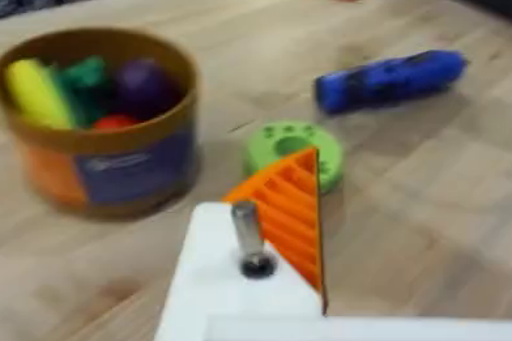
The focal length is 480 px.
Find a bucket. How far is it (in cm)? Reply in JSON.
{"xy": [107, 174], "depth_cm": 32.2}
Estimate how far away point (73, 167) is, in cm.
31.4
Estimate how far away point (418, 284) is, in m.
0.364
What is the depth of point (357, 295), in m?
0.349
